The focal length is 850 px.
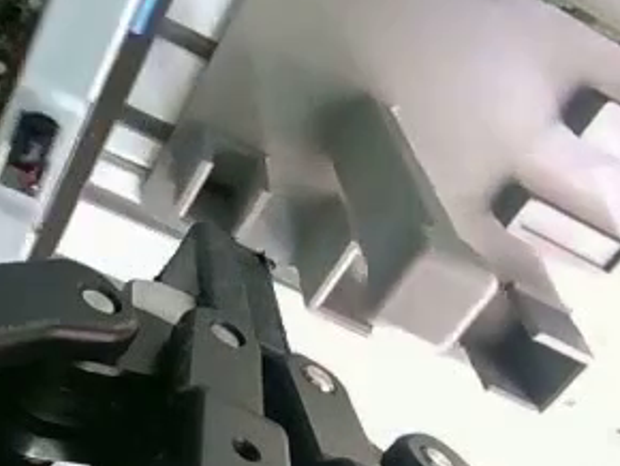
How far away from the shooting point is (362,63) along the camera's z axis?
355mm

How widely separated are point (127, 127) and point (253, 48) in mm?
63

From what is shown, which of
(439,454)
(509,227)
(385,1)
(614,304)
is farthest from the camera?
(614,304)

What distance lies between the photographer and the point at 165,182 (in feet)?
1.22

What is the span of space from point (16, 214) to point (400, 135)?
0.17 m

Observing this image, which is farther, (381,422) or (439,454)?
(381,422)

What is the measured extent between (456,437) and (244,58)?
23.2cm

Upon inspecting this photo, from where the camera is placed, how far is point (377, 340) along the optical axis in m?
0.42

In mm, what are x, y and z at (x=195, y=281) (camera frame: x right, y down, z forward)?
(-21, 9, 153)

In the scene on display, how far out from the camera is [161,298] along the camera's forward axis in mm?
136

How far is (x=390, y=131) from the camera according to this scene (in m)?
0.33

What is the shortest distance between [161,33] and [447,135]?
0.413 ft

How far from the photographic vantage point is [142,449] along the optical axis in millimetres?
108

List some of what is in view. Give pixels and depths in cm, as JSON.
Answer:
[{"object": "dark narrow strip", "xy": [612, 26], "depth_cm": 35.8}]

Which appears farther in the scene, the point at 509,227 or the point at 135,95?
the point at 509,227

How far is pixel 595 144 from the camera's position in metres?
0.37

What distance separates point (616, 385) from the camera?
1.490 ft

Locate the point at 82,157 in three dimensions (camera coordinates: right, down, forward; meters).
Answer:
(-0.095, -0.032, 0.347)
